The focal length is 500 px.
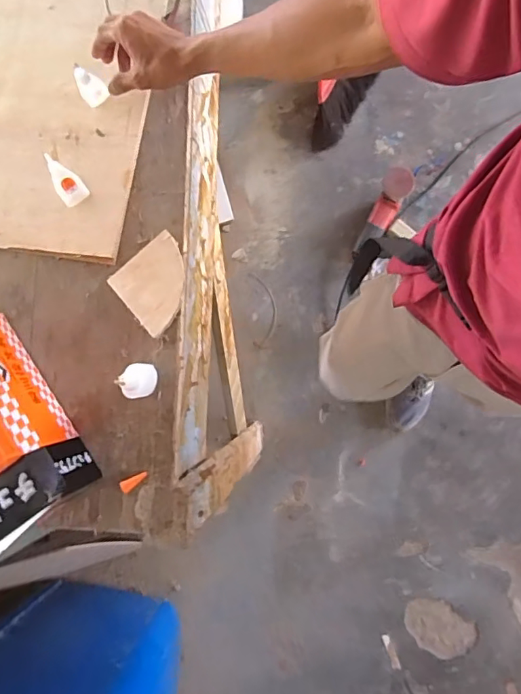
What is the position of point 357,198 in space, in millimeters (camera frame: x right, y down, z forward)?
(272, -421, 1362)

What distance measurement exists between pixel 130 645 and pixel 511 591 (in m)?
0.92

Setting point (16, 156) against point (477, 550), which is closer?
point (16, 156)

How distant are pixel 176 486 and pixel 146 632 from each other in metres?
0.78

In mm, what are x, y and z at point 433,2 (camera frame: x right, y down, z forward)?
(108, -215, 288)

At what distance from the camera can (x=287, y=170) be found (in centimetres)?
139.3

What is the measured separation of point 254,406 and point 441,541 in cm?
58.2

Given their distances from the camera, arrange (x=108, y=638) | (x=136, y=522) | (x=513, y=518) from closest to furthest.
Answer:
(x=136, y=522)
(x=108, y=638)
(x=513, y=518)

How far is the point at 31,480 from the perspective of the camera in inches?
20.34

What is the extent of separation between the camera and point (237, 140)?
142.4cm

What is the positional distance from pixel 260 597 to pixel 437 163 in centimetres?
127.2

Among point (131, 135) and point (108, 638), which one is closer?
point (131, 135)

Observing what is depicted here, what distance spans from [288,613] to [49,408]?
1.04 meters

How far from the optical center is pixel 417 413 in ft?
4.28

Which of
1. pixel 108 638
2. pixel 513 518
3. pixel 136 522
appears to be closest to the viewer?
pixel 136 522

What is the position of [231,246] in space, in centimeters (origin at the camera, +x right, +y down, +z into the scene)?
(-8.2, -29.0, 139.6)

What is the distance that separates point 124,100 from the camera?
0.63m

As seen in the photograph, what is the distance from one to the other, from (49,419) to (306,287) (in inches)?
35.59

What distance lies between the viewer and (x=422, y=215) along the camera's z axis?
4.416ft

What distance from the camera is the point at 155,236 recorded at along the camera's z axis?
0.63 m

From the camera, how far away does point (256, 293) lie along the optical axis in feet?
4.57

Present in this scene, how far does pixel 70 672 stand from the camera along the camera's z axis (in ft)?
3.38

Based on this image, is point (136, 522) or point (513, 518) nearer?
point (136, 522)
